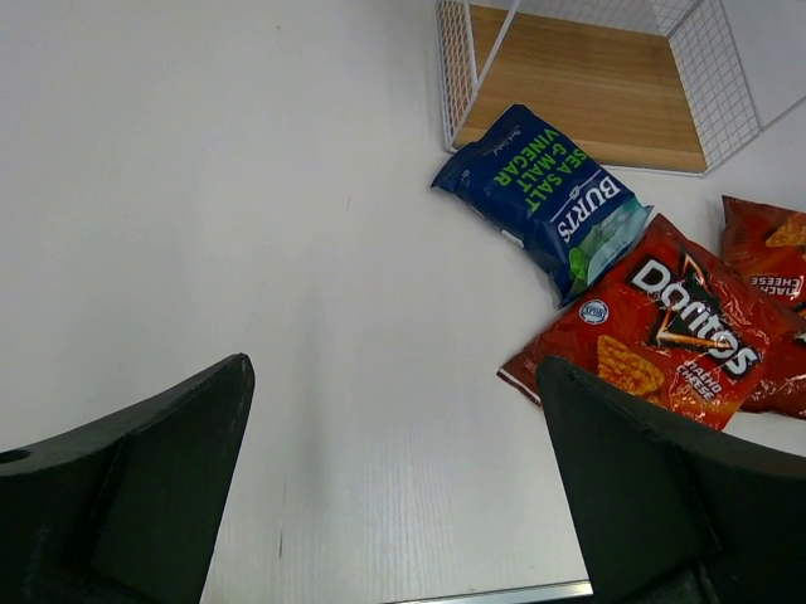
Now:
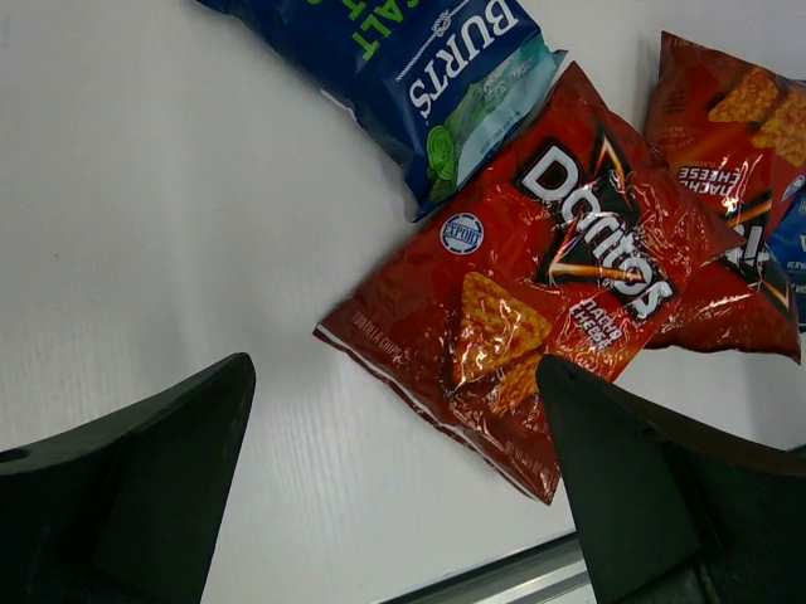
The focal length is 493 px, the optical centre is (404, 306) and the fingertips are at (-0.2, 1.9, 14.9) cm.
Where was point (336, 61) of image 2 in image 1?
[515, 213]
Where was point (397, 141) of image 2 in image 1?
[550, 255]
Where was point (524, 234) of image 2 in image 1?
[637, 313]
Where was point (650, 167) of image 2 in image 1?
[723, 273]
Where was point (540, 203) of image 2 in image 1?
[646, 293]
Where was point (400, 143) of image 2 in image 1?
[552, 256]
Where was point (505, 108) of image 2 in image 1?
[616, 239]
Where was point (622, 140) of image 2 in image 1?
[699, 255]
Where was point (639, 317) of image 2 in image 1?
[733, 376]
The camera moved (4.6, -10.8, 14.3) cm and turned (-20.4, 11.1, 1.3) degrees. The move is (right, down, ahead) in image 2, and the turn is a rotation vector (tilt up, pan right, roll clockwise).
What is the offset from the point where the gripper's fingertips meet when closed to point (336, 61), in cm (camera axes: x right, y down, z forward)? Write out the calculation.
Match in image 1: (515, 213)
Lens distortion: small
Corrected for the turn = (515, 213) rotated by (20.4, -11.1, -1.3) degrees = (421, 12)
Disparity in x = 421 - 336 = 85 px
Pixels from centre = 421 - 404 = 17 px
Depth = (focal length * move right - pixels from centre * move ahead) / disparity = (493 * 4.6 - 17 * 14.3) / 85 = (2267.8 - 243.1) / 85 = 2024.7 / 85 = 23.8 cm
Right of the camera = (x - centre x) * depth / focal length = (336 - 404) * 23.8 / 493 = -3.3 cm
Down from the camera = (y - centre y) * depth / focal length = (61 - 306) * 23.8 / 493 = -11.8 cm
From the fingertips = (right, down, depth) - fingertips = (-3.3, -11.8, 23.8) - (-0.2, 1.9, 14.9) = (-3.1, -13.7, 8.9) cm
Is that point where the fingertips would close? no
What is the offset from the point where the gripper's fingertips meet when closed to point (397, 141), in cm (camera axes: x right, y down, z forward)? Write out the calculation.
Match in image 1: (550, 255)
Lens distortion: small
Corrected for the turn = (550, 255) rotated by (20.4, -11.1, -1.3) degrees = (456, 65)
Disparity in y = 65 - 141 = -76 px
Pixels from centre = 65 - 306 = -241 px
Depth = (focal length * move down - pixels from centre * move ahead) / disparity = (493 * (-10.8) - (-241) * 14.3) / (-76) = (-5324.4 - (-3446.3)) / (-76) = -1878.1 / (-76) = 24.7 cm
Right of the camera = (x - centre x) * depth / focal length = (397 - 404) * 24.7 / 493 = -0.4 cm
Down from the camera = (y - centre y) * depth / focal length = (141 - 306) * 24.7 / 493 = -8.3 cm
From the fingertips = (right, down, depth) - fingertips = (-0.4, -8.3, 24.7) - (-0.2, 1.9, 14.9) = (-0.2, -10.2, 9.8) cm
Is that point where the fingertips would close? no
